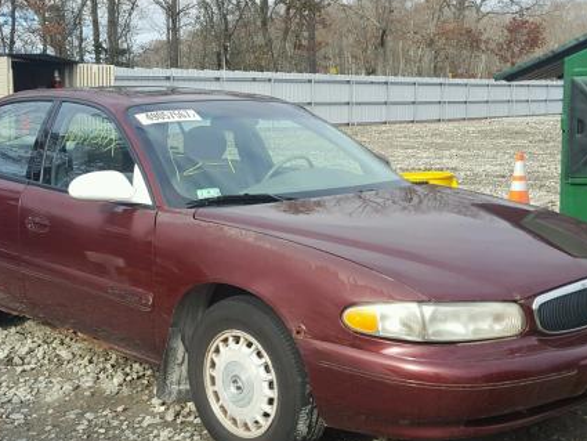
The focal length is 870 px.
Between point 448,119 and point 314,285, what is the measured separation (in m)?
34.9

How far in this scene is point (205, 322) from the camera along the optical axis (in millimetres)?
3632

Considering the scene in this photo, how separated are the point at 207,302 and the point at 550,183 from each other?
11424 millimetres

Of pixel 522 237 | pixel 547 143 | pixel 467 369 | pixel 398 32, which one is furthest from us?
pixel 398 32

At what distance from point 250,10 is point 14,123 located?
42561 mm

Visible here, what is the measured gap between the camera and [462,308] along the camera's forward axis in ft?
9.97

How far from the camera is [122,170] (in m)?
4.18

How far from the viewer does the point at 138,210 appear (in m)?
3.93

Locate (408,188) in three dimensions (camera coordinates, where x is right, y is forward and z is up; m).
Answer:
(0.58, 4.45, 0.16)

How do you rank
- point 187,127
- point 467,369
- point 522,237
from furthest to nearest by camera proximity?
point 187,127
point 522,237
point 467,369

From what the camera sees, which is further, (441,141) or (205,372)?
(441,141)

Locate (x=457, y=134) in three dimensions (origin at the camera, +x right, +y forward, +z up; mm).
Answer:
(5359, 28663, 2785)

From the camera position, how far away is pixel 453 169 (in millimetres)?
16991

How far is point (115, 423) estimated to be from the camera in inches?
160

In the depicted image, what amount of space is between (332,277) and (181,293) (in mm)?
823

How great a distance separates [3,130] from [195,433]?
7.60 feet

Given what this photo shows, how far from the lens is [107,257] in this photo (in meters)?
4.05

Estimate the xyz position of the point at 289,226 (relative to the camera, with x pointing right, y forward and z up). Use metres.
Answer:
(-0.02, 3.52, -0.02)

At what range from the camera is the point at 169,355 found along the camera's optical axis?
3.87 m

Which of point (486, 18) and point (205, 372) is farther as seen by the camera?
point (486, 18)

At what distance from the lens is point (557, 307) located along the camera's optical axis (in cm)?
322

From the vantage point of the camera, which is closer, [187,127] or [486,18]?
[187,127]

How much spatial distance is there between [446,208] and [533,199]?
8.40 meters
